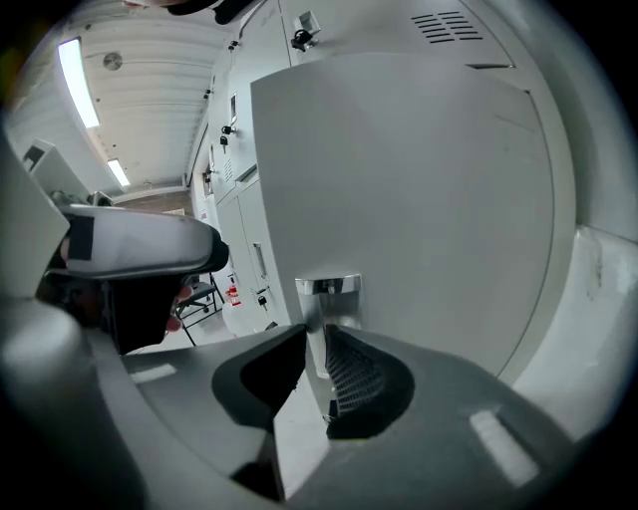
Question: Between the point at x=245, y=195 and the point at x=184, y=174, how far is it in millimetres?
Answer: 4747 millimetres

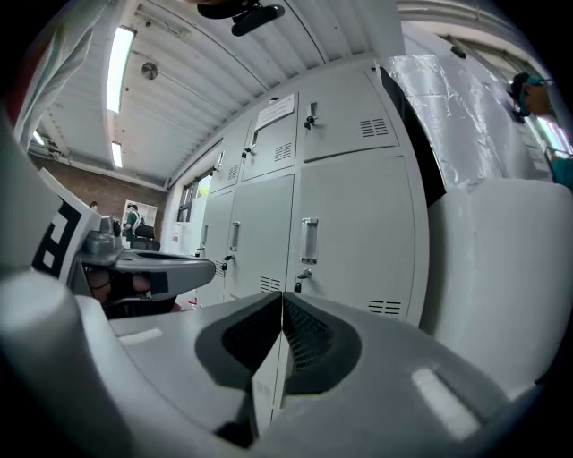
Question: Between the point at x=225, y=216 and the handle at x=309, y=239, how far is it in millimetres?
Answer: 412 millimetres

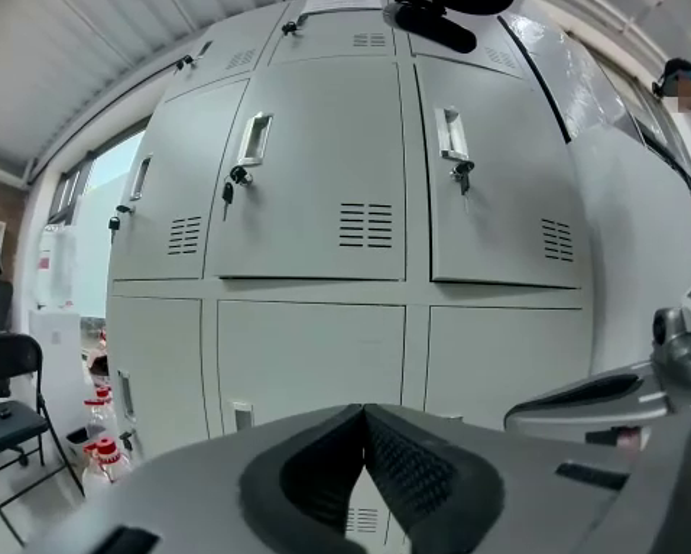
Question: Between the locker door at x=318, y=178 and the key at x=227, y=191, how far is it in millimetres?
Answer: 120 millimetres

